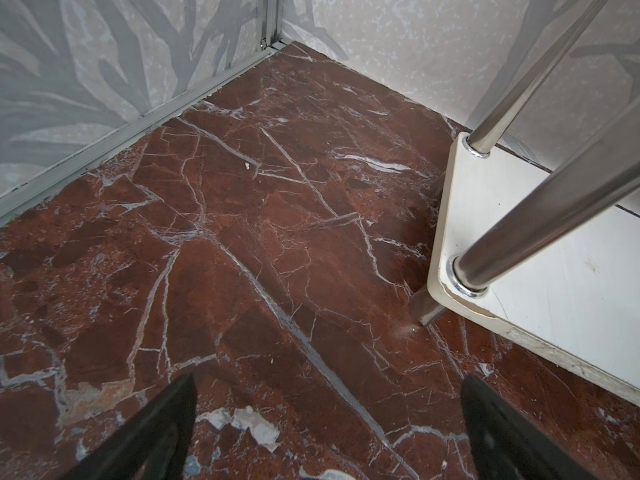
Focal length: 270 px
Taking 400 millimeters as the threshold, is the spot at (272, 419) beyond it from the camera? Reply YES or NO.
NO.

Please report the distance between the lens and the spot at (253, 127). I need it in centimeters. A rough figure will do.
Around 32 centimeters.

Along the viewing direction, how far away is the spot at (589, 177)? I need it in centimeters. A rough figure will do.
Around 11 centimeters.

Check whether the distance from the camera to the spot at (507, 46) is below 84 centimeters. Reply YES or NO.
YES.

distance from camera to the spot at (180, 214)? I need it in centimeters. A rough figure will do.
Around 24 centimeters.

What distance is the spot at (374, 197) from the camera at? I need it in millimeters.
Around 298 millimeters.

